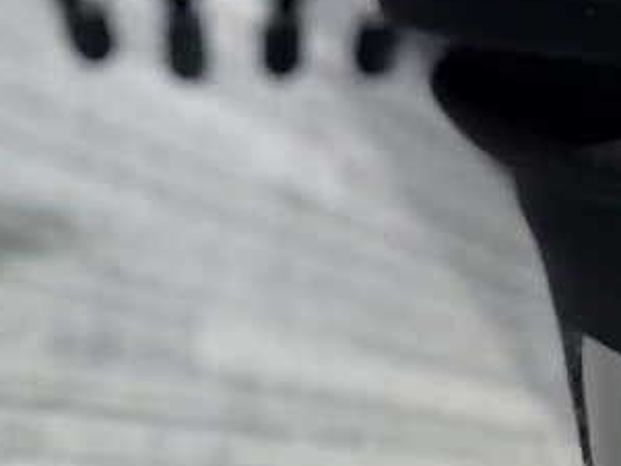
(1) For this image, is point (531, 413) less than 120 centimetres away from the camera? Write 1 for yes and 0 for no.
Solution: 1
(2) Not the pixel distance, the real one: how far is point (170, 215) from point (234, 454) (centimetres)? Reply in plain English.
Solution: The actual distance between point (170, 215) and point (234, 454) is close to 15.8 centimetres.
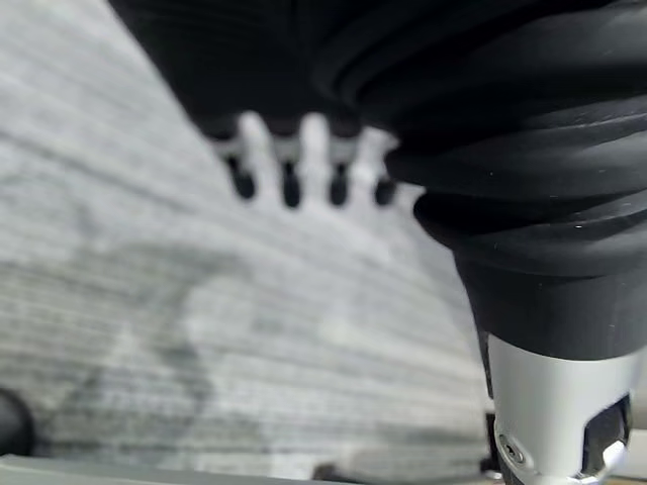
(3) For this image, is point (538, 136) less than 3.1 centimetres away from the camera? Write 1 for yes and 0 for no.
Solution: 0
(4) Not the pixel distance, the real one: how far is point (449, 83) from point (174, 68) (centimetres)? Reply in plain English.
Solution: The actual distance between point (449, 83) and point (174, 68) is close to 6.9 centimetres.
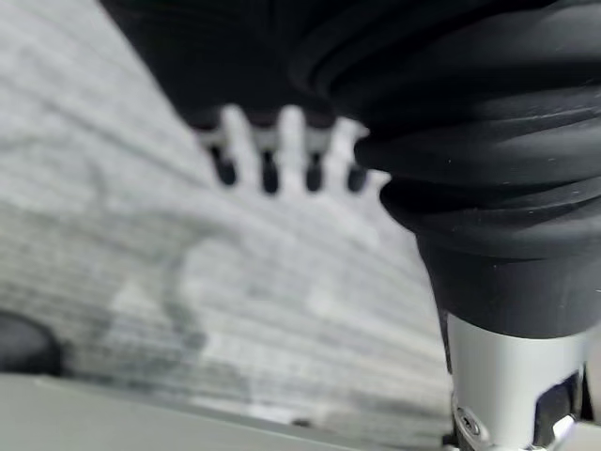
(5) For this image, is point (62, 27) less than 20 centimetres away from the camera? Write 1 for yes and 0 for no.
Solution: 0
(6) Not the pixel distance, the real one: how far is point (541, 305) from point (62, 27) (centimetres)? Reply in plain English.
Solution: The actual distance between point (541, 305) and point (62, 27) is close to 48.8 centimetres.
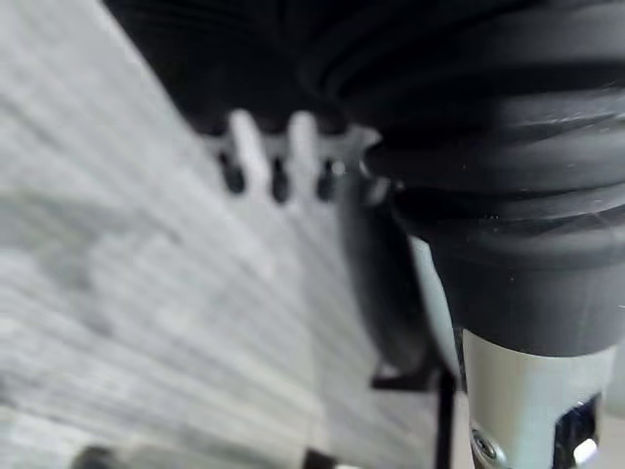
(7) For this image, is point (287, 449) less than 24 centimetres away from the camera? Write 1 for yes and 0 for no.
Solution: 0
(8) Not the pixel distance, the real one: how far is point (16, 111) from point (287, 449) (centimetres)? Reply in plain English.
Solution: The actual distance between point (16, 111) and point (287, 449) is close to 62.0 centimetres.
